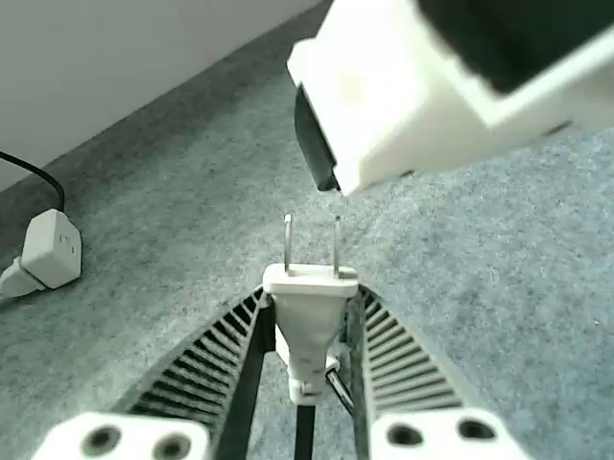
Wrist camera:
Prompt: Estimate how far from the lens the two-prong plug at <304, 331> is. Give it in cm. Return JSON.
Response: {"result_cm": 11.9}

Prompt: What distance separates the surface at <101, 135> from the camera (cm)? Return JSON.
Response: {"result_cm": 41.7}

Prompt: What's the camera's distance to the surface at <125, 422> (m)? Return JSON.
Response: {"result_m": 0.071}

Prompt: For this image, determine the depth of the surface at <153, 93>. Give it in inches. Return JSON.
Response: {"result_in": 17.8}

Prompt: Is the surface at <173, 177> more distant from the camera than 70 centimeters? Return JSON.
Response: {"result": false}

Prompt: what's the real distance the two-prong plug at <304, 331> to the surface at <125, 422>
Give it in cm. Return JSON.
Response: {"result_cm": 5.6}

